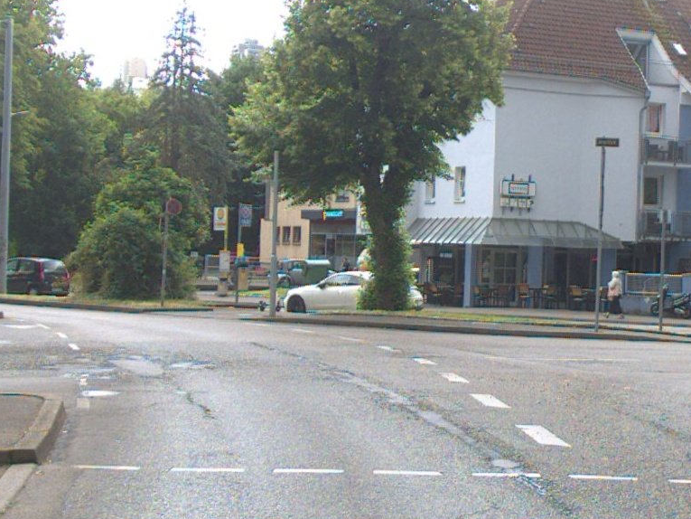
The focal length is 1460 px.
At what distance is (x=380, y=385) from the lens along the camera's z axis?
17.4 metres

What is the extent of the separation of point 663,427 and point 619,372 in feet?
24.1

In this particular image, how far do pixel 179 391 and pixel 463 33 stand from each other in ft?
61.4

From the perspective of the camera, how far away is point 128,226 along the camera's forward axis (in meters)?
43.7

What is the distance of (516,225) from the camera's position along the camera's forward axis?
56.6 meters

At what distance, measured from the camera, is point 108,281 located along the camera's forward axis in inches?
1746

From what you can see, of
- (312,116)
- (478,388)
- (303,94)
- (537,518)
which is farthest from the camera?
(312,116)

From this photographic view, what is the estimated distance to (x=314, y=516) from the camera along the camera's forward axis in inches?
336

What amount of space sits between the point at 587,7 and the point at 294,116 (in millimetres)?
26238

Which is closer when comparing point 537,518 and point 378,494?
point 537,518

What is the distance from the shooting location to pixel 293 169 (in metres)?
39.2

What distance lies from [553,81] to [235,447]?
46972 mm

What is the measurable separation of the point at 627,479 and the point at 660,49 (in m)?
53.0

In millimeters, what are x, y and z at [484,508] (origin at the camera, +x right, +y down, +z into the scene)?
(848, 1447, 8865)

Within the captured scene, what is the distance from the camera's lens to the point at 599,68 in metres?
58.0

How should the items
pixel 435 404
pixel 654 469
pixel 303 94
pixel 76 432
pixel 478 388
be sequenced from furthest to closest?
pixel 303 94 → pixel 478 388 → pixel 435 404 → pixel 76 432 → pixel 654 469

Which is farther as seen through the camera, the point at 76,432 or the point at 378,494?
the point at 76,432

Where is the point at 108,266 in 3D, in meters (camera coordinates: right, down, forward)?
(-7.18, 0.21, 45.44)

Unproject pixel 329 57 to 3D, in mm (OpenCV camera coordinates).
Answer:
(-441, -5284, 40259)

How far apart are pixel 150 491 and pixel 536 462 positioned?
3053 millimetres

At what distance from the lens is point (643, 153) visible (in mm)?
57705

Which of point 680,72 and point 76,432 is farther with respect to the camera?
point 680,72

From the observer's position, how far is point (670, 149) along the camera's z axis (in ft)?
195
